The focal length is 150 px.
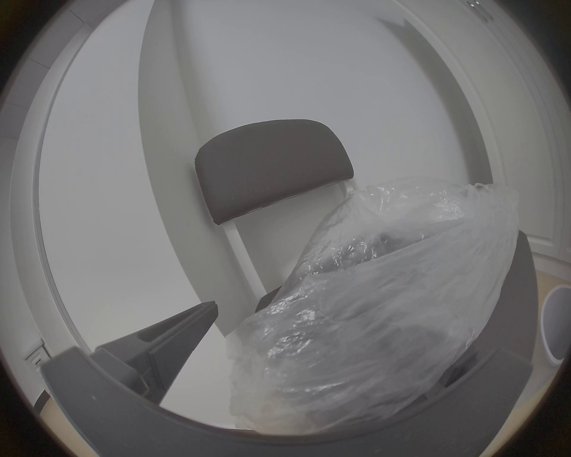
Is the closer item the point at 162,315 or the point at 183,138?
the point at 162,315

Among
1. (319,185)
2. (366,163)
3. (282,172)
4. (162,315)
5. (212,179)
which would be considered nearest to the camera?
(162,315)

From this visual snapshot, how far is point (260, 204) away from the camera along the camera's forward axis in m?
0.309

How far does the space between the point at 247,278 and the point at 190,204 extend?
0.180m

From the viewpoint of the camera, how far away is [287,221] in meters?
0.437

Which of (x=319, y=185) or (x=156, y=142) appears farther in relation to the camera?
(x=319, y=185)

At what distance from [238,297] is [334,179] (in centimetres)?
34.8

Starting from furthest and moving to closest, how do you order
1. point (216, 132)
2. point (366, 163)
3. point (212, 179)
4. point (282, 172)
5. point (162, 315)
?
1. point (366, 163)
2. point (216, 132)
3. point (282, 172)
4. point (212, 179)
5. point (162, 315)

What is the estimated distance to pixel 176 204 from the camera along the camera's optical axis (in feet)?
0.650

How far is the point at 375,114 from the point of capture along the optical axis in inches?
16.97

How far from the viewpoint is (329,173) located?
36.0cm

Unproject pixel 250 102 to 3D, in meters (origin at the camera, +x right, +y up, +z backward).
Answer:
(-0.113, 0.405, -0.397)

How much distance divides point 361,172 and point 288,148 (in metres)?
0.268

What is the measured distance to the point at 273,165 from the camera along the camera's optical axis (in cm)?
31.5

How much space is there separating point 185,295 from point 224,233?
0.159m

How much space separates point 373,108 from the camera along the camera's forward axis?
16.85 inches

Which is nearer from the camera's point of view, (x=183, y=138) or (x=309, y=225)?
(x=183, y=138)

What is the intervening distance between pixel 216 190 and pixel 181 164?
0.090 m

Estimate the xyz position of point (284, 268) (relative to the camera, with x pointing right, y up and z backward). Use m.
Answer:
(-0.003, -0.116, -0.450)

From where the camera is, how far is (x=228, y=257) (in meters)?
0.305

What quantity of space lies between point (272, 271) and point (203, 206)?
0.266 metres

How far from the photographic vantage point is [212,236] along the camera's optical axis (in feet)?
0.921

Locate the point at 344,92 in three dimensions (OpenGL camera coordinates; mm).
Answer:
(209, 490, -414)
